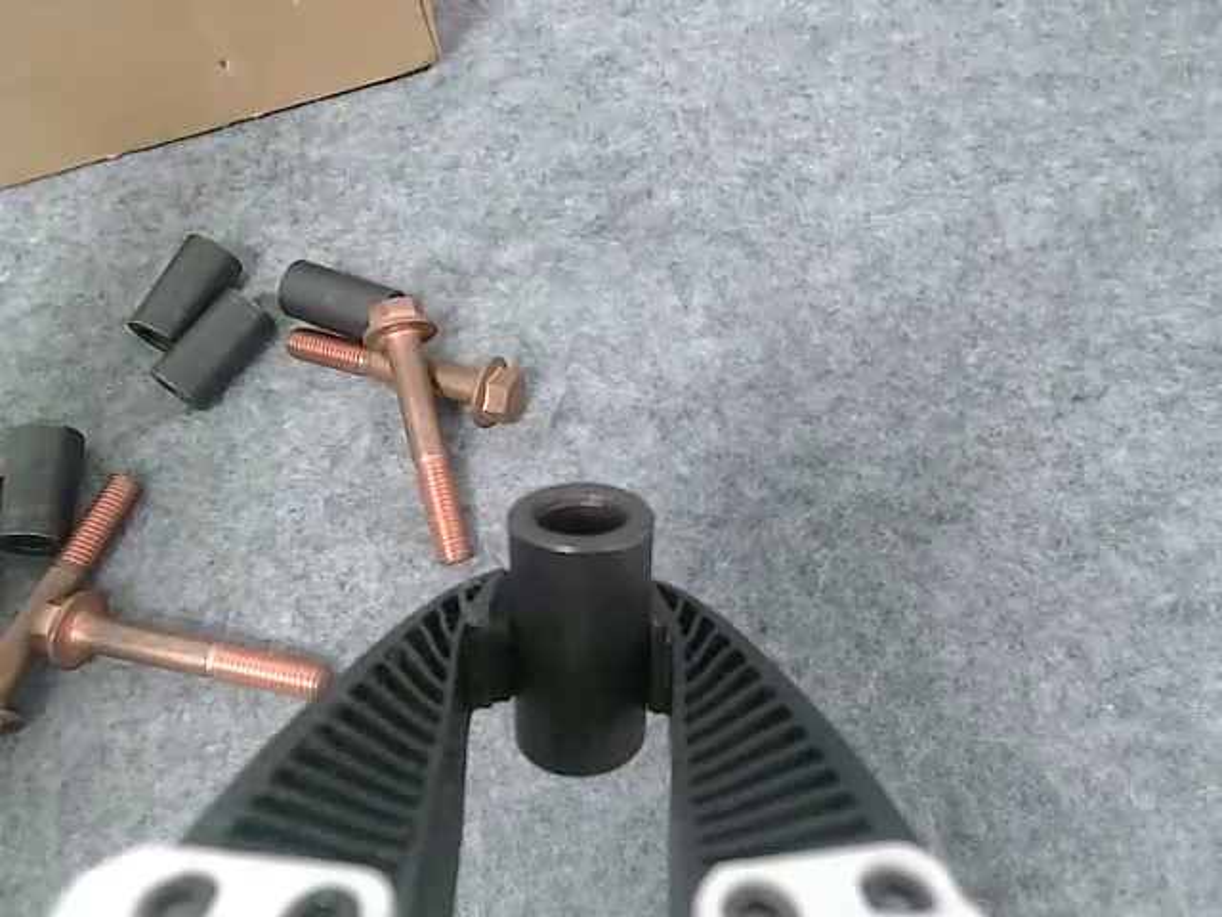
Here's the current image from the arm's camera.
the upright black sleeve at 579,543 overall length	4 centimetres.
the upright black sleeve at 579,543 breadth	2 centimetres.
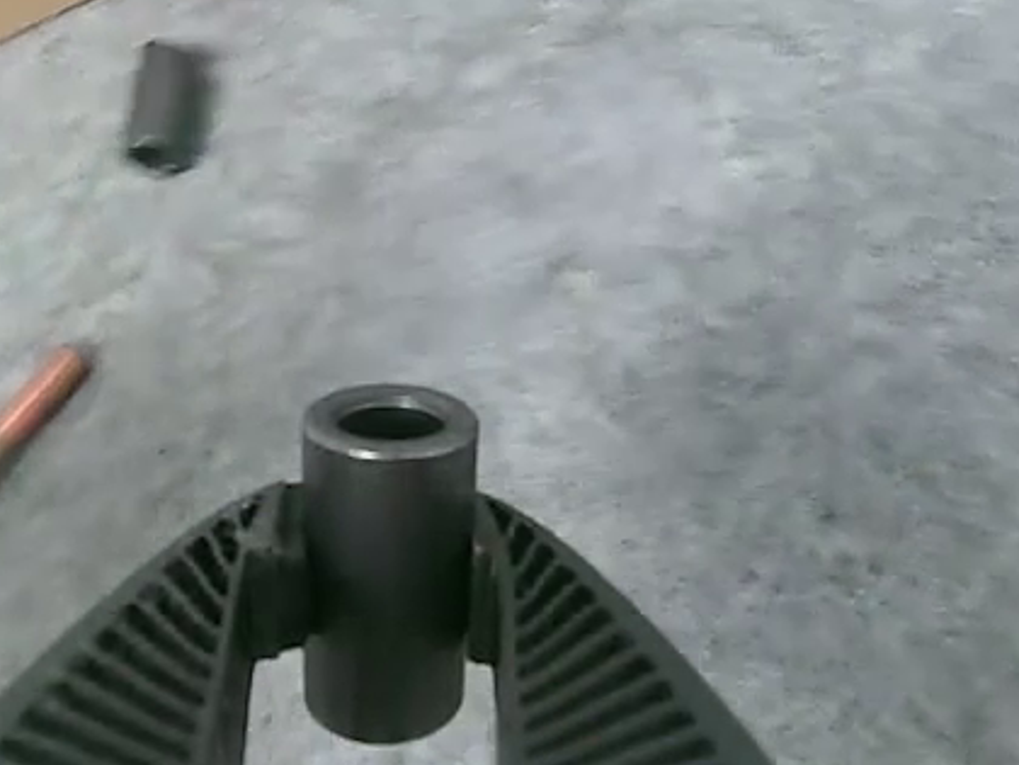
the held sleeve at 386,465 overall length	4 centimetres.
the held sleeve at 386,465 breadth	2 centimetres.
